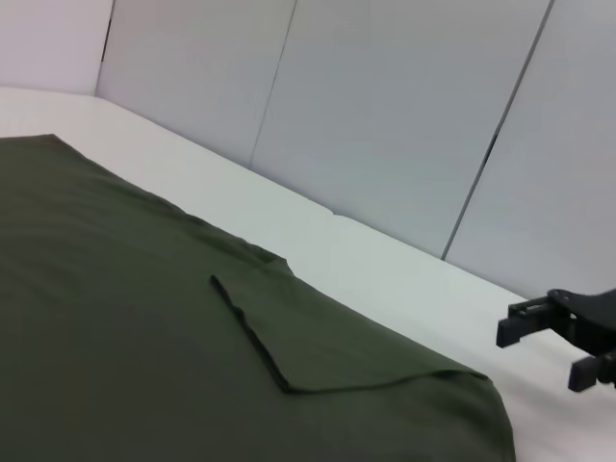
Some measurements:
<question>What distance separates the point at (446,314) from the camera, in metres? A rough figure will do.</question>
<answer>0.68 m.</answer>
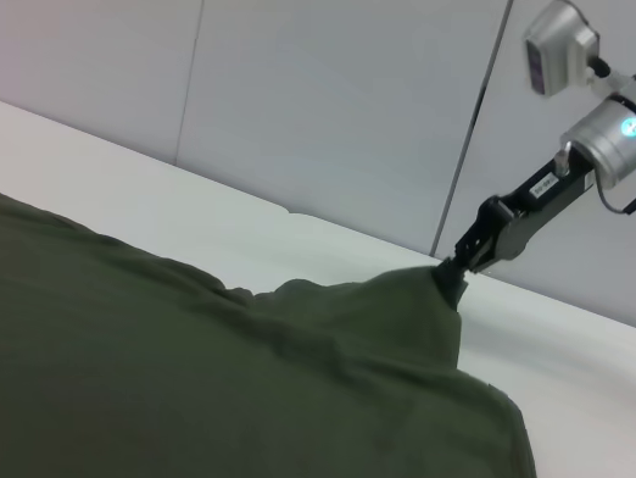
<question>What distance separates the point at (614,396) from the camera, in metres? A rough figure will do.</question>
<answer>0.62 m.</answer>
